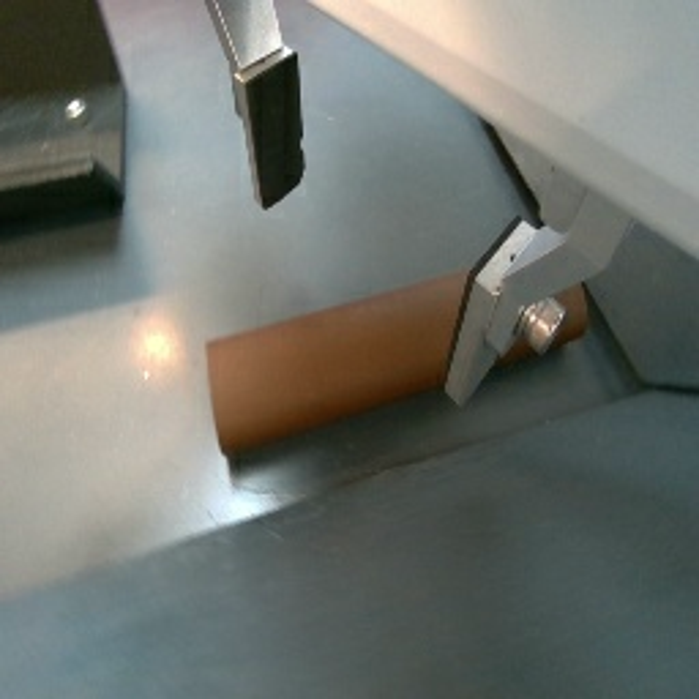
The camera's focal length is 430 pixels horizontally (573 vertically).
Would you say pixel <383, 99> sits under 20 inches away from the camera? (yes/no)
Yes.
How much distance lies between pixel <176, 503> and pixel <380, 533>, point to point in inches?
It comes to 3.1 inches.
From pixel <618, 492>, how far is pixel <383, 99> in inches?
Around 8.4 inches.
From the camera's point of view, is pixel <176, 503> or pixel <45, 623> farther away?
Pixel <176, 503> sits farther back.
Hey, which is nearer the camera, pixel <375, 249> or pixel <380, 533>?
Pixel <380, 533>, it seems.
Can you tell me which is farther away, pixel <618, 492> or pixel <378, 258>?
Pixel <378, 258> is the more distant one.
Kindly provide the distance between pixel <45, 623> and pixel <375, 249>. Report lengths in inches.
It's about 6.5 inches.
